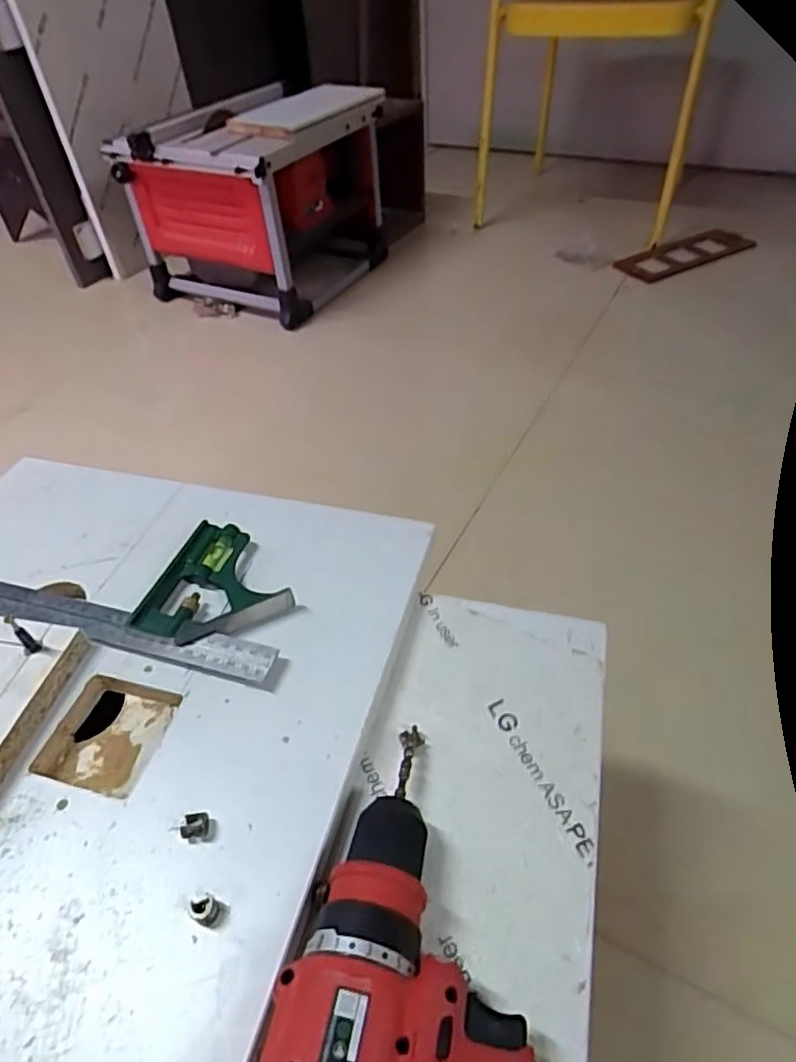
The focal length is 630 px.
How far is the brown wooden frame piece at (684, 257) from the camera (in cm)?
143.6
